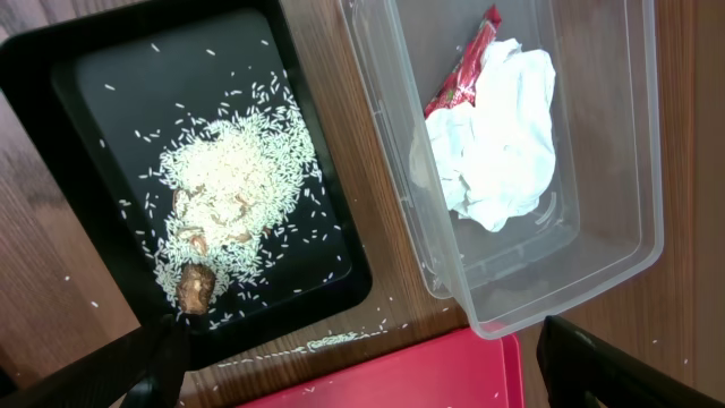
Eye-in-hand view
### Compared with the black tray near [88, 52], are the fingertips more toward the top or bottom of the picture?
bottom

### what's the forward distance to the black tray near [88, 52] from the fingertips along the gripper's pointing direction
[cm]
21.6 centimetres

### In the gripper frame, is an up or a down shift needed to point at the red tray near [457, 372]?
down

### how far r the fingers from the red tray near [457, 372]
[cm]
37.9 centimetres

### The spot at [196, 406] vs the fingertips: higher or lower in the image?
lower

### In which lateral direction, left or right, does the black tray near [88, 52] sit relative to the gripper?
left

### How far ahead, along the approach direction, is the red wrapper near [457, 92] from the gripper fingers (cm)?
25.5 centimetres

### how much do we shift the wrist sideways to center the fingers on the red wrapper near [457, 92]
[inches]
right 3.2 inches

